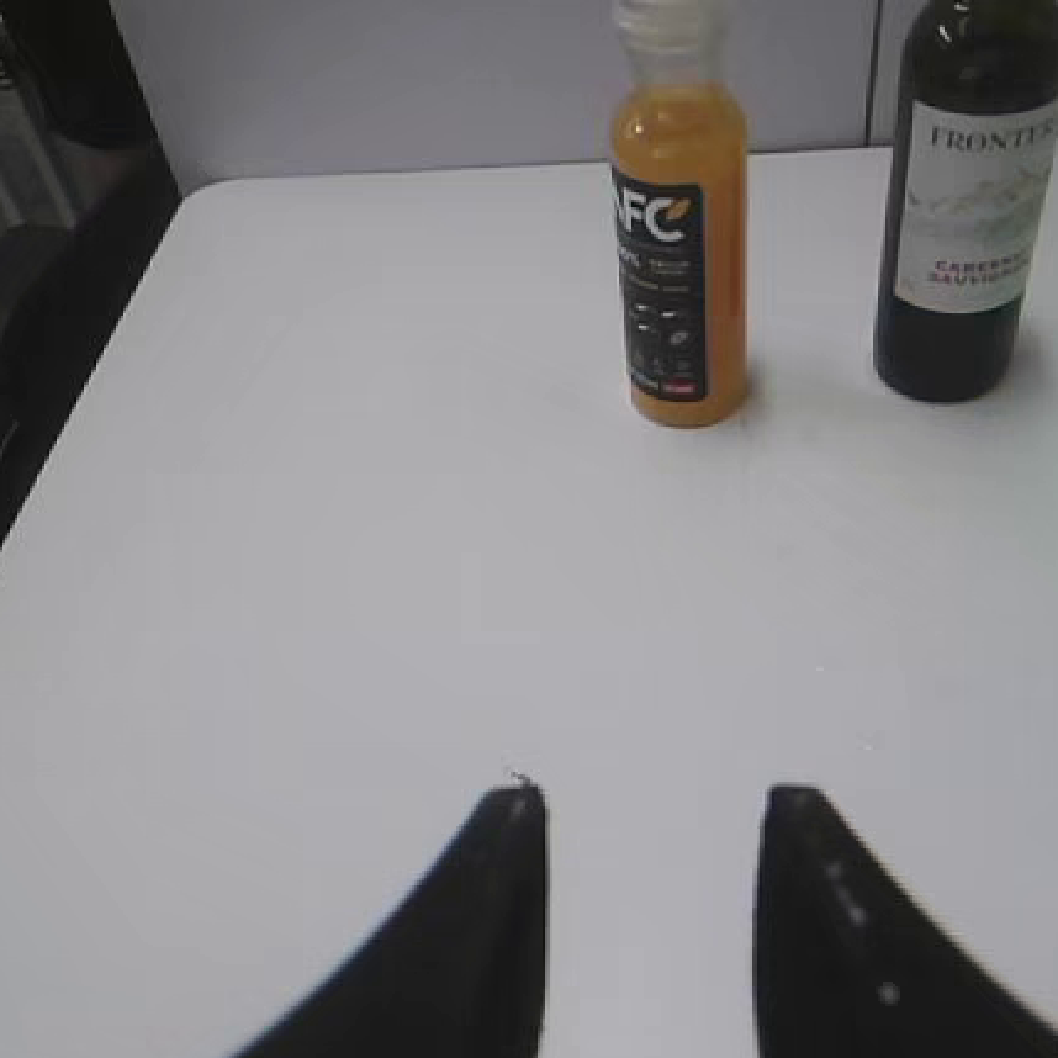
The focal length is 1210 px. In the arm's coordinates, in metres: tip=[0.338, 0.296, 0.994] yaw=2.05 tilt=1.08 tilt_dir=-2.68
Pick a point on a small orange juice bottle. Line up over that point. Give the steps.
Small orange juice bottle: pixel (681, 122)
Spot straight below the gripper: below the picture
Error right in the picture ≈ 0.019 m
Error up in the picture ≈ 0.345 m
Picture right, in the arm's axes = (cos(yaw), sin(yaw)) = (cos(2.05), sin(2.05)) = (-0.461, 0.887)
Picture up, in the arm's axes = (-sin(yaw), cos(yaw)) = (-0.887, -0.461)
Move = error right × picture right + error up × picture up = 0.019 × (-0.461, 0.887) + 0.345 × (-0.887, -0.461) = (-0.315, -0.142) m
Target = tip + move = (0.338, 0.296) + (-0.315, -0.142) = (0.023, 0.154) m
Distance to move = √((-0.315)² + (-0.142)²) = 0.346 m
Lined up before the move (within 0.02 m)? 0.346 ≥ 0.02, so no
